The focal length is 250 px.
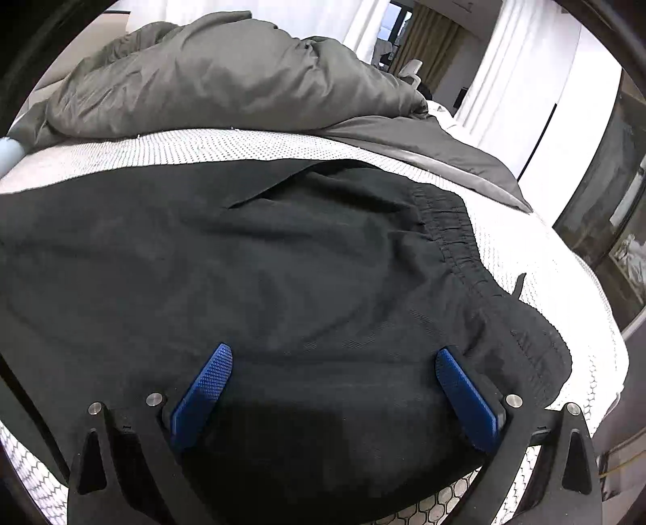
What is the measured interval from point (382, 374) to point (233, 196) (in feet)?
0.503

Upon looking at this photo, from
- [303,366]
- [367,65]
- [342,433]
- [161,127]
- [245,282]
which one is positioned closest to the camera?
[342,433]

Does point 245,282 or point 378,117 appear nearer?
point 245,282

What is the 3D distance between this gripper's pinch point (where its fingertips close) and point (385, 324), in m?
0.030

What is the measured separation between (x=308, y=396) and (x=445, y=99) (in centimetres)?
371.8

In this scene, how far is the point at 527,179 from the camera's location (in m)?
1.305

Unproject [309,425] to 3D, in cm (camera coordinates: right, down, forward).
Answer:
(-0.9, 6.1, 9.0)

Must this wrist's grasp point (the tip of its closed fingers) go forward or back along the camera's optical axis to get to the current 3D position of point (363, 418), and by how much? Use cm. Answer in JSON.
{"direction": "back", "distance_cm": 3.5}

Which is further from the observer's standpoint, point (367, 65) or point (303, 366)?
point (367, 65)

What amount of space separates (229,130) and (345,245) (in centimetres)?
39.9

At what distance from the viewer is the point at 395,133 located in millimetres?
451

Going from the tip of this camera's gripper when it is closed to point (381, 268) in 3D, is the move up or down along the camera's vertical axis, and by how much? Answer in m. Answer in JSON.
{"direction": "up", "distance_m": 0.042}

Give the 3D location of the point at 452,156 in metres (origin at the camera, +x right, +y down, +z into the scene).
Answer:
(0.270, -0.266, 0.454)

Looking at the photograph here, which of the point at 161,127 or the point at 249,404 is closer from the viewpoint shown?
the point at 249,404

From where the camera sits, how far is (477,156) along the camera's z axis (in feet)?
1.580

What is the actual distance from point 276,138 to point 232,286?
36.7 centimetres

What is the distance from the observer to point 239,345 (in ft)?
0.365

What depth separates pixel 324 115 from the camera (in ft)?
1.366

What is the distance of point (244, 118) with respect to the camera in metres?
0.379

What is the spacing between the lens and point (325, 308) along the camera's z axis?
13.2 centimetres

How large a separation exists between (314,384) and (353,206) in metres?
0.131

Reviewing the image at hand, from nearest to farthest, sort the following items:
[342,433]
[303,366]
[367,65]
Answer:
[342,433] → [303,366] → [367,65]

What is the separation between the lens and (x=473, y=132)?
4.484 feet

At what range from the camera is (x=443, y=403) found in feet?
0.314

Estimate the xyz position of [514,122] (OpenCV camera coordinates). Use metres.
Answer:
(1.368, -1.141, 1.186)

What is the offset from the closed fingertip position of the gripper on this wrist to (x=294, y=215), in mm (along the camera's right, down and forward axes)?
(-25, -78, 33)

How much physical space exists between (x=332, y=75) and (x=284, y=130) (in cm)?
15.5
